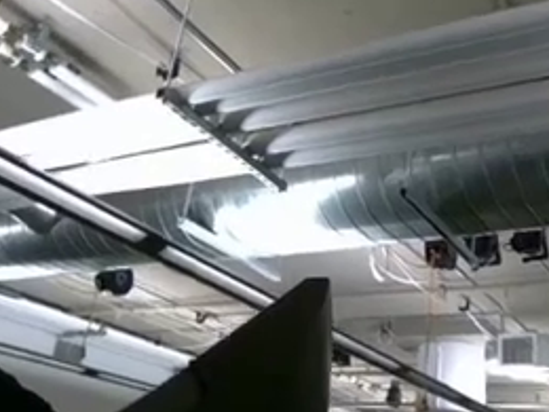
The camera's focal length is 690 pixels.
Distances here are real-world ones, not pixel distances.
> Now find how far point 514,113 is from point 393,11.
2.2 feet
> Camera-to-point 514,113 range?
7.2 feet
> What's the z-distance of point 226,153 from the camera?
9.0 feet
